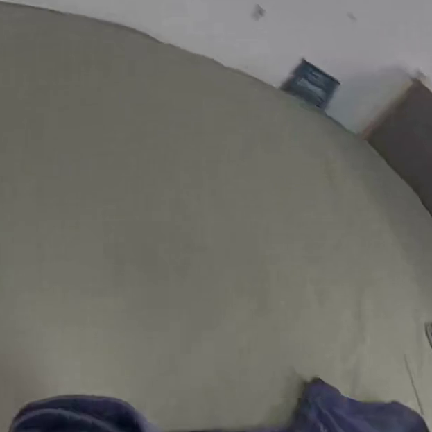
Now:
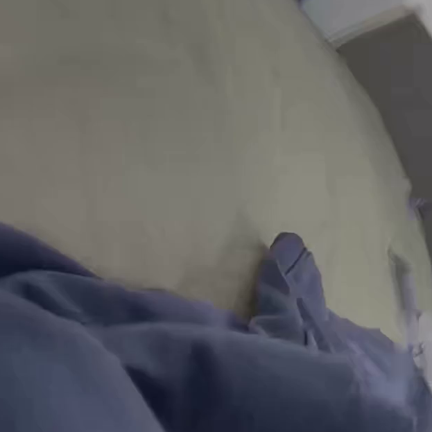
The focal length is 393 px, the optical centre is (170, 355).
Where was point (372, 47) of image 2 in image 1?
[392, 126]
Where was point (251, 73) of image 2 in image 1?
[282, 279]
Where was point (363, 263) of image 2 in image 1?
[385, 359]
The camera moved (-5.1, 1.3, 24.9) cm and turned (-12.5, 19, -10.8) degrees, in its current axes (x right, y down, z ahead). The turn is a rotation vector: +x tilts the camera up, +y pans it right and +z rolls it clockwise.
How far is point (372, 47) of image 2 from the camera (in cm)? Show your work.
Match in image 1: (392, 126)
Lens distortion: too large to triangulate
Depth ≈ 81.7 cm
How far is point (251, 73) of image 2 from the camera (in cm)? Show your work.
Match in image 1: (282, 279)
Lens distortion: too large to triangulate
Depth ≈ 23.4 cm
